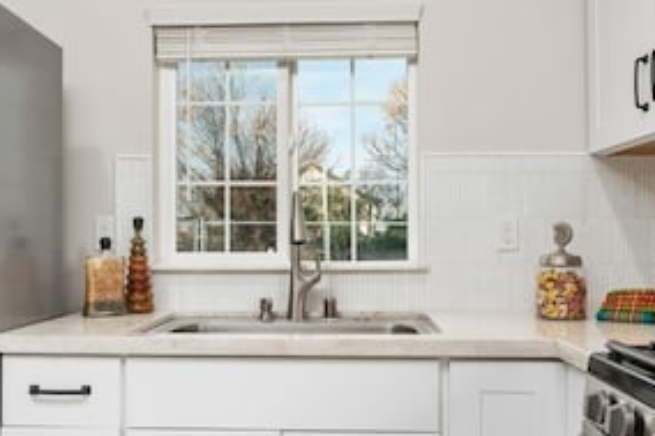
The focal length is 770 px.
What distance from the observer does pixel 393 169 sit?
2687mm

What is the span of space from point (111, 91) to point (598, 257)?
5.67 ft

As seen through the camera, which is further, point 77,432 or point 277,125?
point 277,125

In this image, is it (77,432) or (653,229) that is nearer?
(77,432)

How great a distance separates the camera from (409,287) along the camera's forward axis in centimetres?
260

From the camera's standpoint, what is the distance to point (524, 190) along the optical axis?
2.58 meters

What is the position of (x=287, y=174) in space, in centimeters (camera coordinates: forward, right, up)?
(269, -14, 15)

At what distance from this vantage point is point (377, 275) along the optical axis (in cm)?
261

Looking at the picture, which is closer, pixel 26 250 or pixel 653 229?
pixel 26 250

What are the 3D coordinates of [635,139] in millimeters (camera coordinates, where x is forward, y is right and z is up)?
(2171, 858, 216)

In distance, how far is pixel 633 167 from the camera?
257 cm

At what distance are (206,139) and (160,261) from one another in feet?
1.50

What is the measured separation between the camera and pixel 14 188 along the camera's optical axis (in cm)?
209

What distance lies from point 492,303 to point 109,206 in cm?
133

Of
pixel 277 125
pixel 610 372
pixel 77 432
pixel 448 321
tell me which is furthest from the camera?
pixel 277 125

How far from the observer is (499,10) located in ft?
8.53

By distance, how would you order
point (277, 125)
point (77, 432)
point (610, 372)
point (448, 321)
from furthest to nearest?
point (277, 125)
point (448, 321)
point (77, 432)
point (610, 372)

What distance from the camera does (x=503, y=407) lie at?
1.86 meters

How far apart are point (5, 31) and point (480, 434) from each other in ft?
5.25

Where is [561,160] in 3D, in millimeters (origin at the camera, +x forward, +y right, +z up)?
(2586, 778, 189)

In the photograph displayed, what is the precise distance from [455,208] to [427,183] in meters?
0.13

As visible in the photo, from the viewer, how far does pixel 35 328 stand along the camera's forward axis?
208 centimetres

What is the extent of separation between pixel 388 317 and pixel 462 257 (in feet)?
1.06
